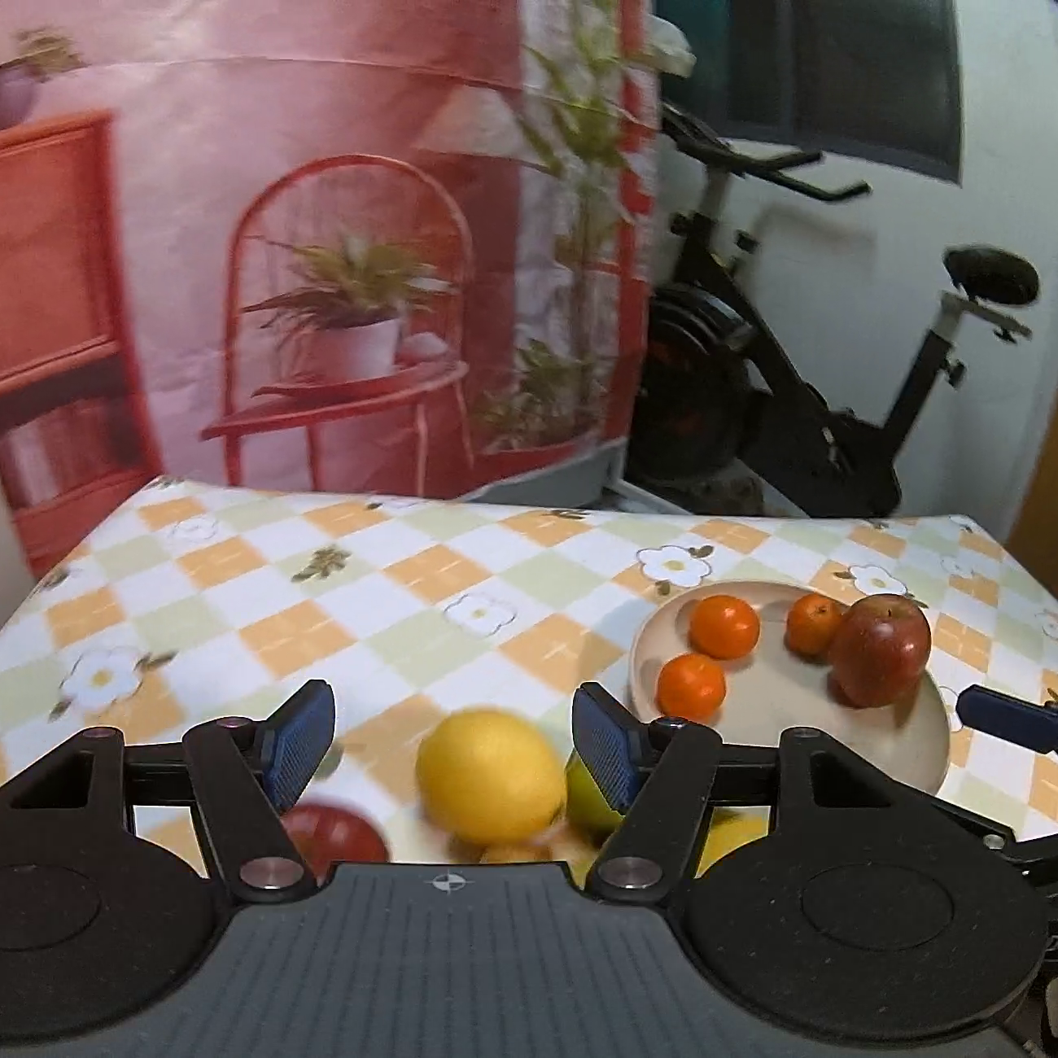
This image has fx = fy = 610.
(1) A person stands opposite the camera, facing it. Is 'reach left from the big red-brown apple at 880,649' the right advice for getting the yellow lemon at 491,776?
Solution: no
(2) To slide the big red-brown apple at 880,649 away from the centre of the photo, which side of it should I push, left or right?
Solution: left
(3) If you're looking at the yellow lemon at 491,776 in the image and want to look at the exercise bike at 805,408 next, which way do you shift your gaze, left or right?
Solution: right
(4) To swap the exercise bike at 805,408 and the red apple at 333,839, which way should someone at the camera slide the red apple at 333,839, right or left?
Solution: right
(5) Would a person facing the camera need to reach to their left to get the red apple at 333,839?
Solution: no
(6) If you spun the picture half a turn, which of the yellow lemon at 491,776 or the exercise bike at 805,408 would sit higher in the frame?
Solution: the yellow lemon
